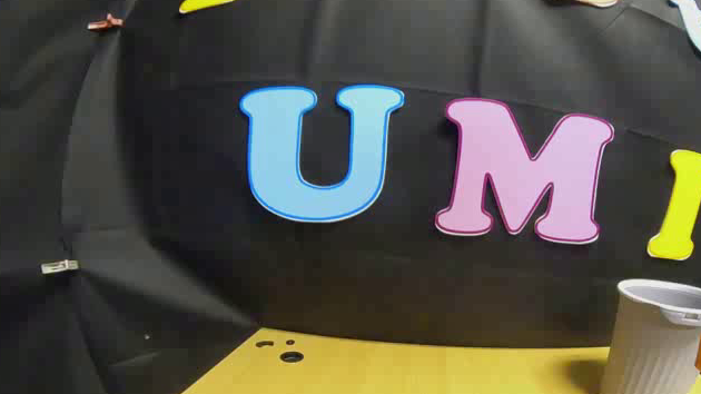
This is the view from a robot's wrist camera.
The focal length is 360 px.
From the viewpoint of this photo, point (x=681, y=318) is 32 cm away.
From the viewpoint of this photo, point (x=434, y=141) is 70 cm away.
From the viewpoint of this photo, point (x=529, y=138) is 66 cm away.
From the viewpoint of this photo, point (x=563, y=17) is 62 cm away.
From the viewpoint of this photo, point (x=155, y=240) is 80 cm away.
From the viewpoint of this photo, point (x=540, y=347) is 69 cm away.
